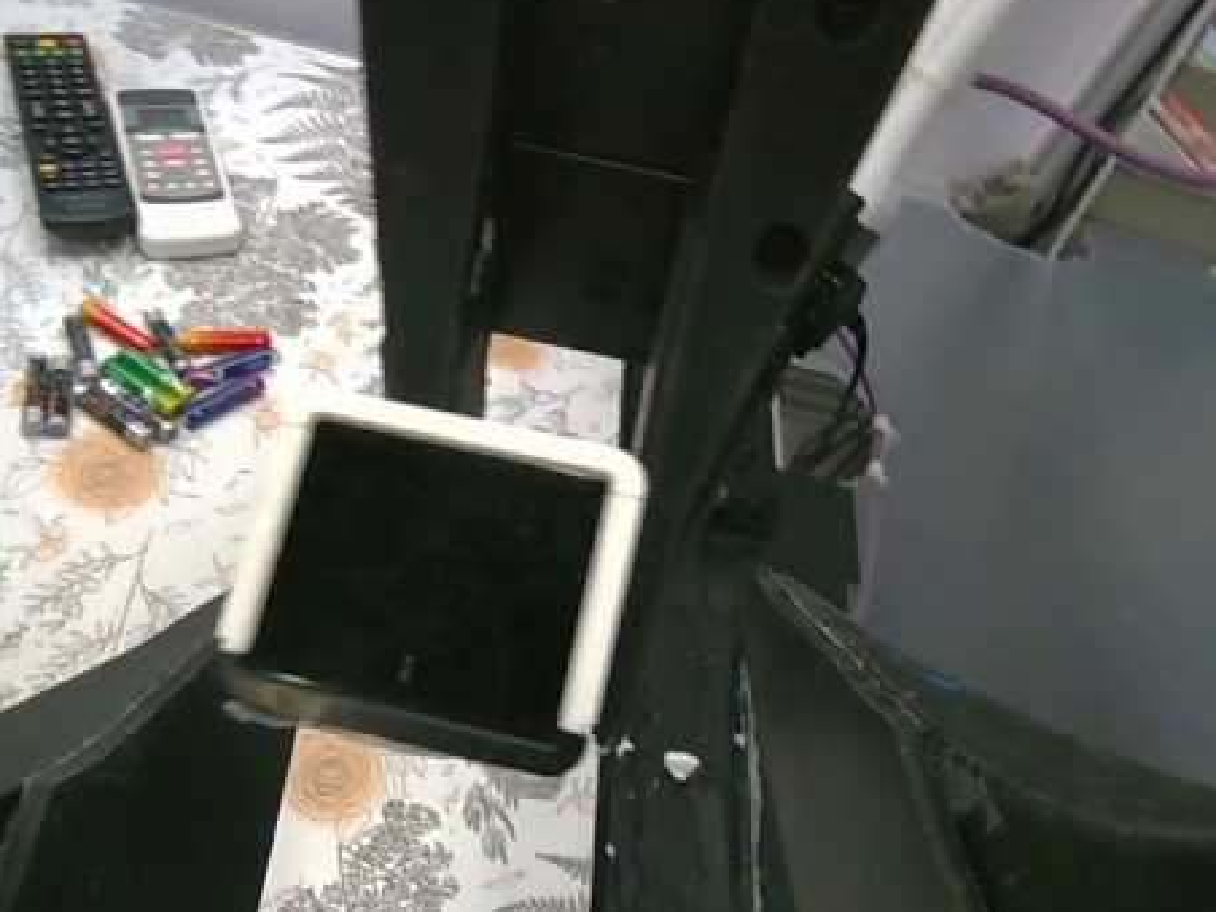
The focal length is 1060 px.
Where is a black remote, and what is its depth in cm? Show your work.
Position in the image: (60, 133)
Opposite edges: (26, 143), (115, 123)
Span in pixels = sqrt((115 - 26)^2 + (143 - 123)^2) = 91 px
Physical span: about 4.8 cm
Depth = focal length * physical span / span in pixels = 1060 * 4.8 / 91 = 55.9 cm
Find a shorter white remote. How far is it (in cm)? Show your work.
Position in the image: (184, 168)
Opposite edges: (130, 178), (221, 165)
Span in pixels = sqrt((221 - 130)^2 + (178 - 165)^2) = 92 px
Physical span: about 4.9 cm
Depth = focal length * physical span / span in pixels = 1060 * 4.9 / 92 = 56.5 cm
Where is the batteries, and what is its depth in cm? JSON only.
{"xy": [141, 372], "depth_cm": 49.7}
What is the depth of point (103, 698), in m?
0.095
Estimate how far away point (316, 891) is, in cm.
38.3
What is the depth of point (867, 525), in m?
0.564
